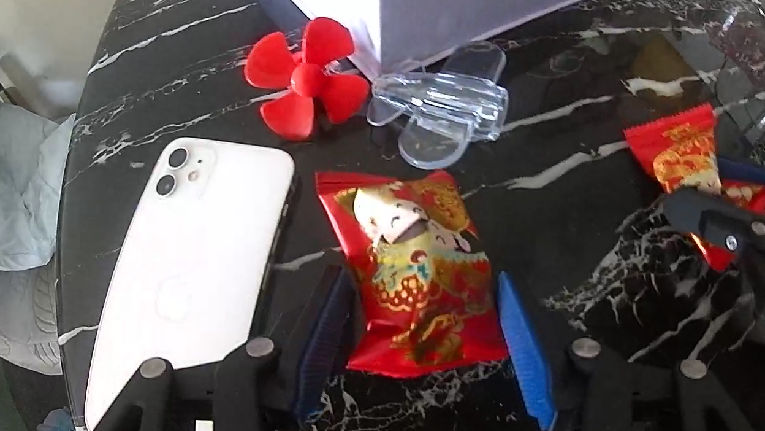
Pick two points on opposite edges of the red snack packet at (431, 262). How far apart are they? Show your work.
True size ≈ 4.1 cm
Opposite edges: (355, 276), (485, 254)
Size in the image = √((485 − 355)² + (276 − 254)²) = 132 px
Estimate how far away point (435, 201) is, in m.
0.119
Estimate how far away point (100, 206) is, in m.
0.136
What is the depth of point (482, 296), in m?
0.107
